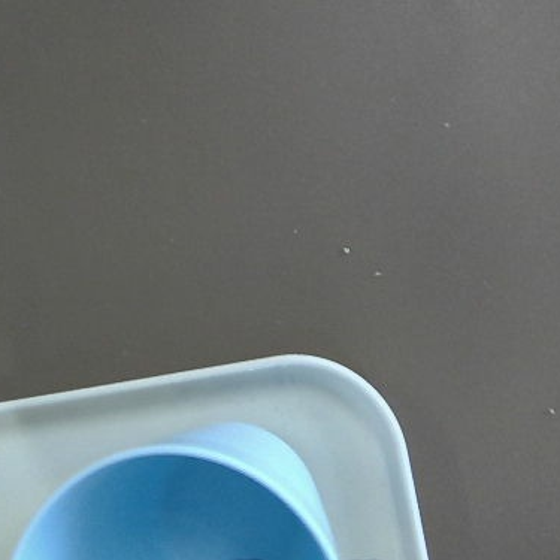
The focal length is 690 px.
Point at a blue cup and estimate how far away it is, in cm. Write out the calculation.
Pixel: (209, 499)
Opposite edges: (47, 504), (320, 504)
Apparent span = 320 - 47 = 273 px
Real span ≈ 8.6 cm
Depth = focal length · real span / apparent span = 690 · 8.6 / 273 = 21.7 cm
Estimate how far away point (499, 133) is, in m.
0.232
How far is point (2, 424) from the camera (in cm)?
24.1
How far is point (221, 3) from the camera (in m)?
0.248
